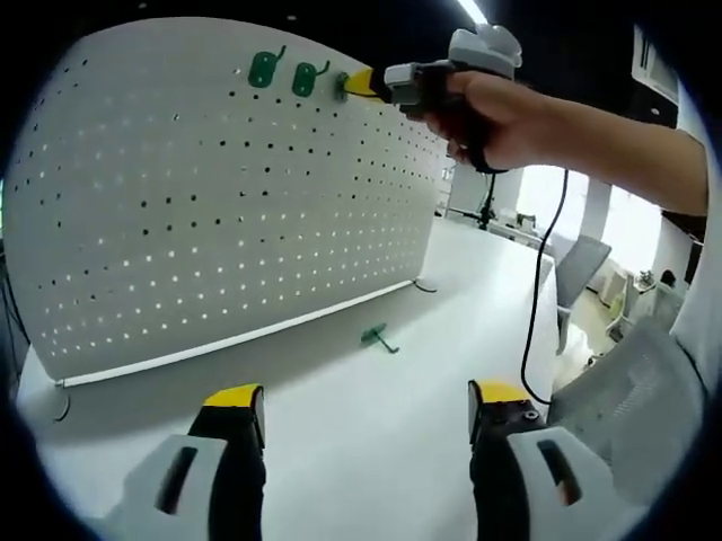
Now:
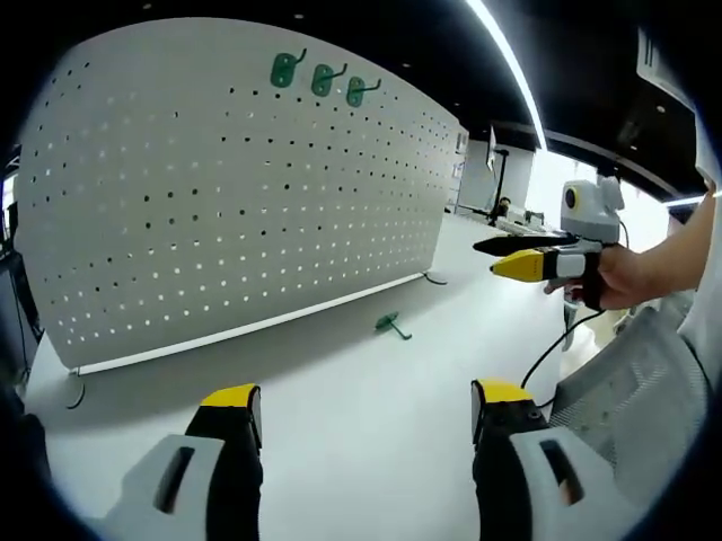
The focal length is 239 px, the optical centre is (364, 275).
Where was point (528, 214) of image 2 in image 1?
[520, 217]
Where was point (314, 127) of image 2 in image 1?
[296, 130]
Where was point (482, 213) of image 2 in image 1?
[473, 217]
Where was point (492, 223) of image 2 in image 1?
[483, 227]
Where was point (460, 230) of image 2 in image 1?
[451, 235]
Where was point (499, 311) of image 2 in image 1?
[491, 320]
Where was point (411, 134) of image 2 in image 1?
[399, 136]
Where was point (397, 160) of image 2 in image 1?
[384, 164]
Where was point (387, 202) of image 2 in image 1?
[373, 208]
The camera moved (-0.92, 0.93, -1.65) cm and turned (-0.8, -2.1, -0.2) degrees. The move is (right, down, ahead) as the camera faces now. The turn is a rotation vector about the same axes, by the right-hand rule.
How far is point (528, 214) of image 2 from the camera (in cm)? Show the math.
Match in image 1: (520, 217)
Lens distortion: too large to triangulate
Depth ~ 323.7 cm
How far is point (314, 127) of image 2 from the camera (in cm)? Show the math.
Match in image 1: (296, 130)
Lens distortion: too large to triangulate
Depth ~ 23.3 cm
